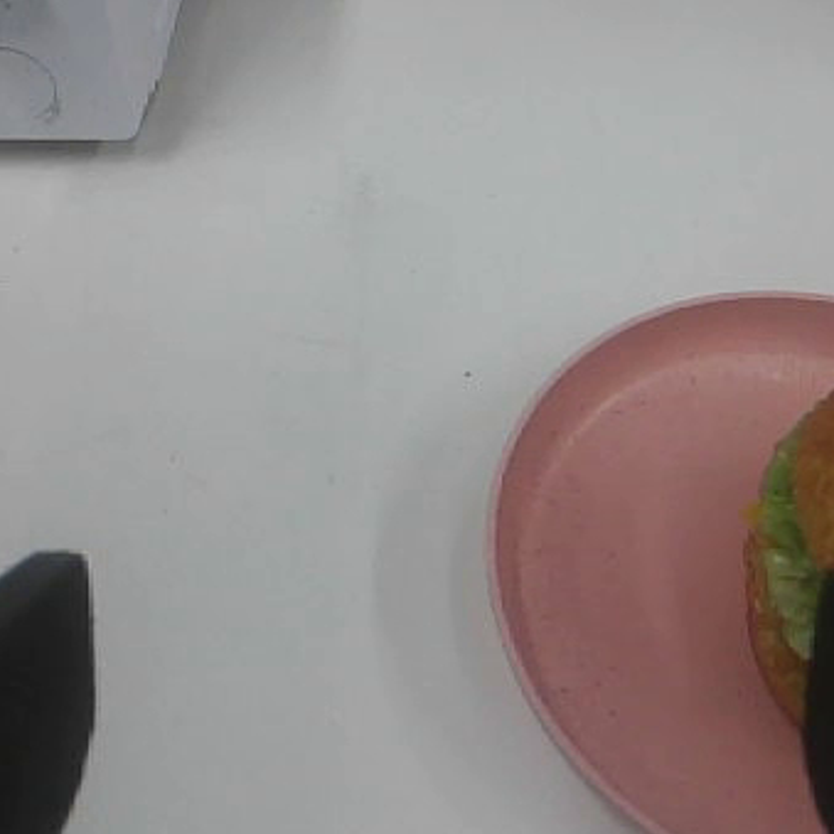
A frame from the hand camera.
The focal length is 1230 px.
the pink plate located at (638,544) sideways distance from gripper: right 61 mm
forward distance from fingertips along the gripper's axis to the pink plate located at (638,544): 243 mm
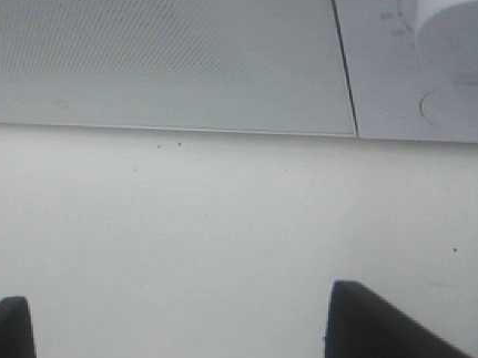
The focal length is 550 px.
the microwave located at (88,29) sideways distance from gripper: left 32 mm
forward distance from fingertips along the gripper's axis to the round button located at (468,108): 116 mm
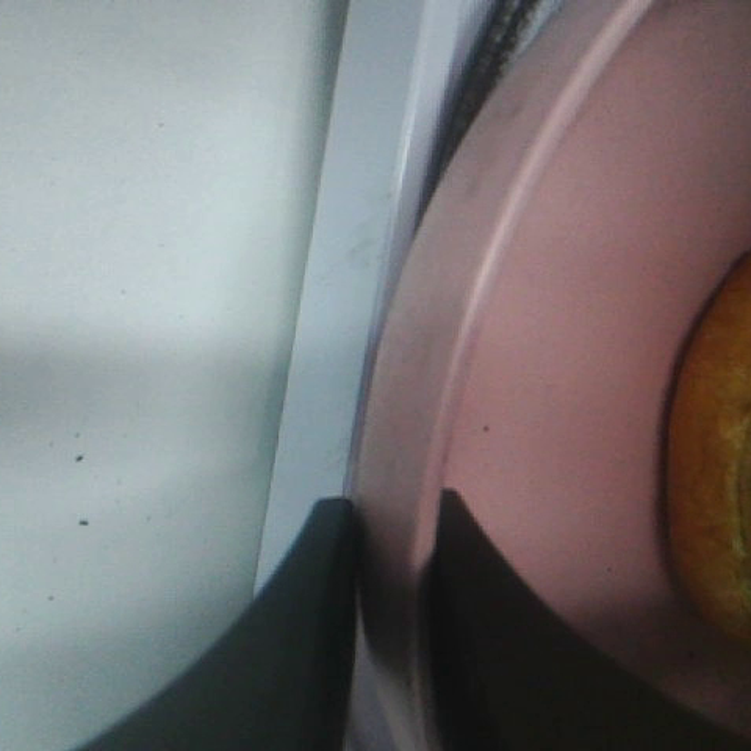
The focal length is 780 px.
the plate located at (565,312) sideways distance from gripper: right 34 mm
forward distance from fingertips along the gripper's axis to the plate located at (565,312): 32 mm
